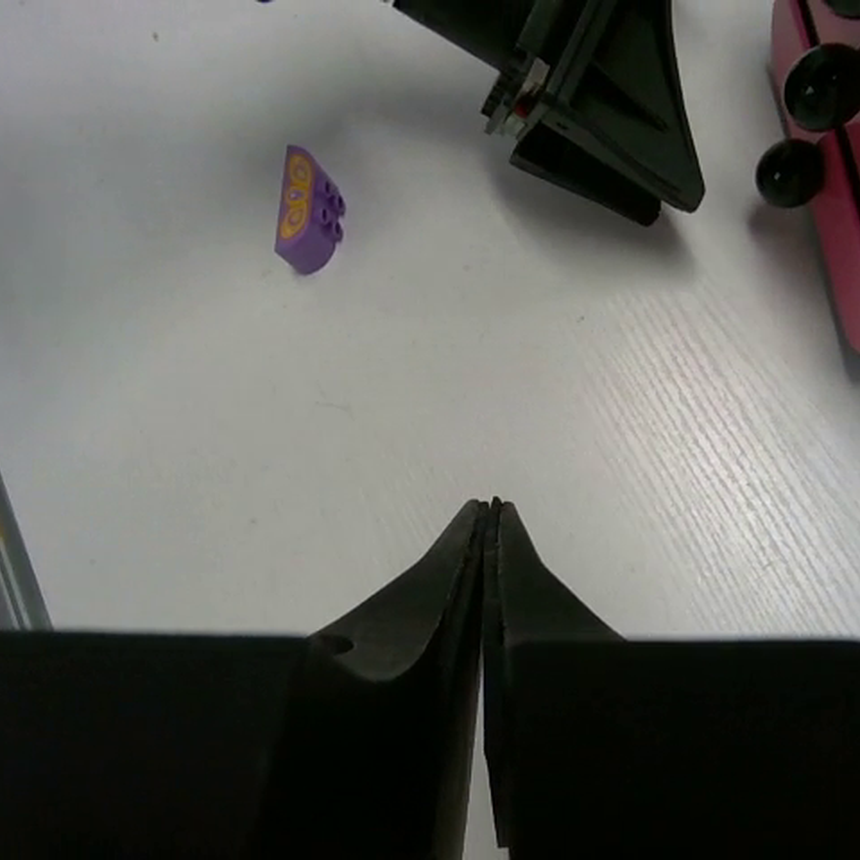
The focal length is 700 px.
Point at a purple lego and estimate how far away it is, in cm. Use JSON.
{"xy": [310, 232], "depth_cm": 37.6}
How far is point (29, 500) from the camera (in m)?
0.41
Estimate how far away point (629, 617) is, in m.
0.33
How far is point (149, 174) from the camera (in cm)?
44.0
